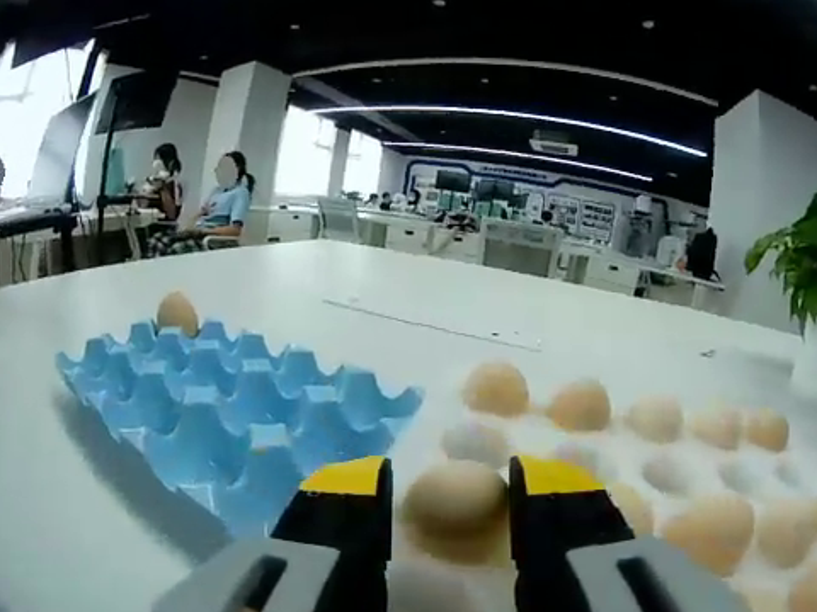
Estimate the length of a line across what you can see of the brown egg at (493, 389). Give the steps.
Actual size ≈ 3.8 cm
Endpoints: (463, 389), (526, 389)
Size in pixels = 526 - 463 = 63 px
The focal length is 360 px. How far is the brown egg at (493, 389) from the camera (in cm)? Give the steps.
Depth = focal length × actual size / size in pixels = 360 × 3.8 / 63 = 21.7 cm
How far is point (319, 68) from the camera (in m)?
3.629
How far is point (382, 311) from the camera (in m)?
0.471
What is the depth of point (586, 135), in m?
4.542
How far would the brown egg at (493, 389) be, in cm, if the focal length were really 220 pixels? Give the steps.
Depth = focal length × actual size / size in pixels = 220 × 3.8 / 63 = 13.3 cm
